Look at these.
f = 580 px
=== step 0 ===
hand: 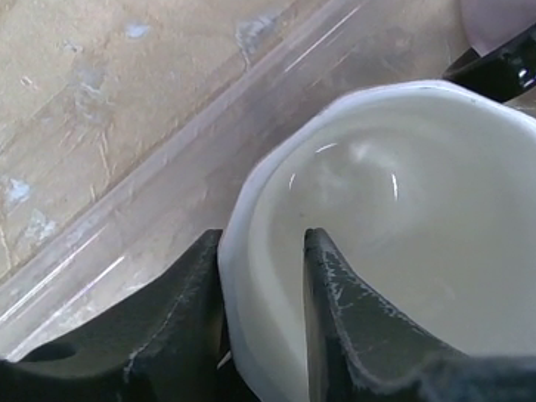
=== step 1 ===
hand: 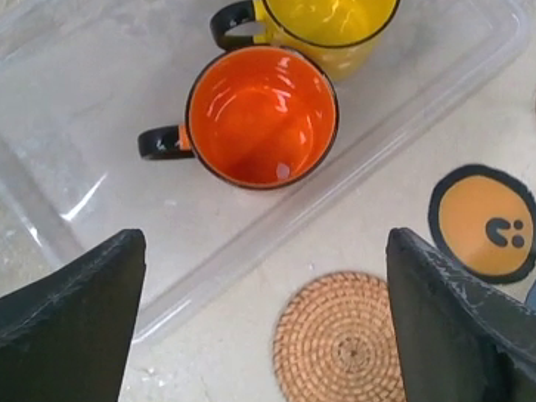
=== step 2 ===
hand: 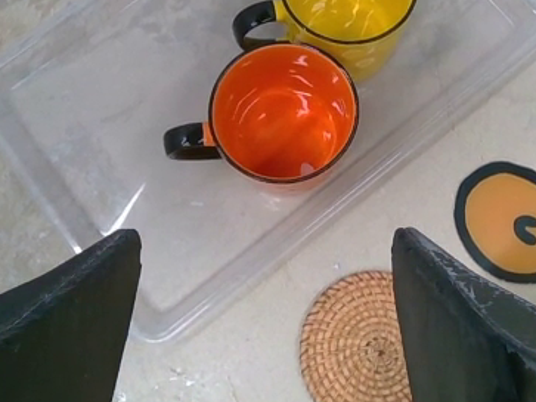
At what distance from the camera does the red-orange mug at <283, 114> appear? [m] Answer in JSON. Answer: {"answer_m": 0.411}
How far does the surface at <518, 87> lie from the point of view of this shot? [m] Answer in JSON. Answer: {"answer_m": 0.420}
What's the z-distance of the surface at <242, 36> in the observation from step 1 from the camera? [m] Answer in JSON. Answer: {"answer_m": 0.381}
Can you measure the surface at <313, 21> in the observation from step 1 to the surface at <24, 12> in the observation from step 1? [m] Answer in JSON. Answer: {"answer_m": 0.216}
